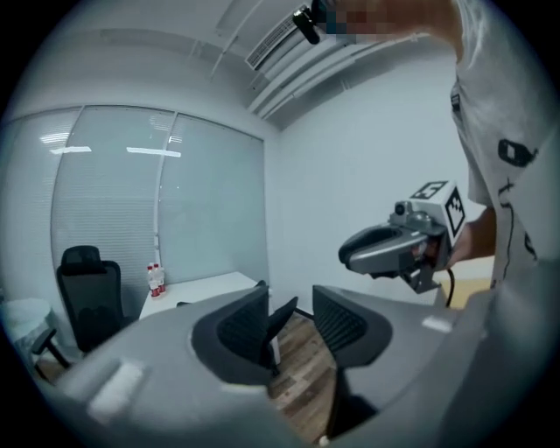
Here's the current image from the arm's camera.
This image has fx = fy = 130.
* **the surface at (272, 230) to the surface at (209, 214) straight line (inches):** 27.2
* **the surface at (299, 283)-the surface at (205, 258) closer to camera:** surface at (205, 258)
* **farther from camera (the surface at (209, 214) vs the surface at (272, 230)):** surface at (272, 230)
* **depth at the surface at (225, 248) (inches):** 44.6
